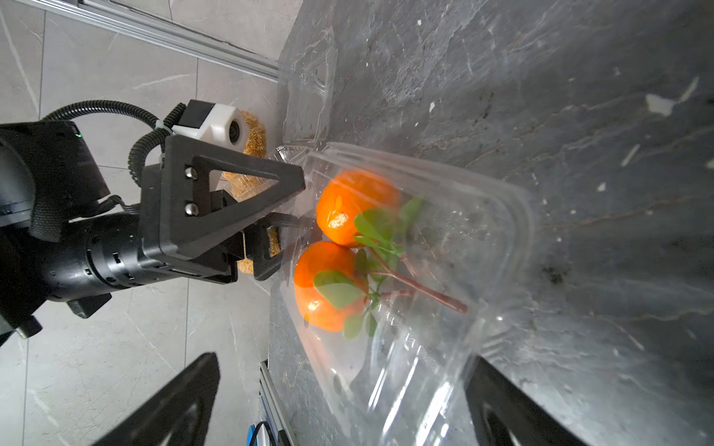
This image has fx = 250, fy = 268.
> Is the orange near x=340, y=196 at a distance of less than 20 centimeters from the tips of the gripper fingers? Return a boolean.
true
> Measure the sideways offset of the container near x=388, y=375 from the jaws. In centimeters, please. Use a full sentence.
The arm's lateral step to align the jaws with the container near x=388, y=375 is 3.6 centimeters to the right.
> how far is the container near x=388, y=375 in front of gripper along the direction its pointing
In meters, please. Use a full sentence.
Depth-wise, along the approach, the container near x=388, y=375 lies in front of the fingers by 0.073 meters.
